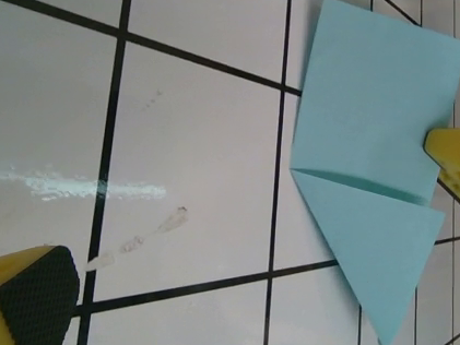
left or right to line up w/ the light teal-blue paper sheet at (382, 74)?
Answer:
Right.
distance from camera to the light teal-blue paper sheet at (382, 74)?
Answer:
26.8 cm.
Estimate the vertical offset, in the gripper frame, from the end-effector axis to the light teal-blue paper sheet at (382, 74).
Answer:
Down by 2.7 cm.
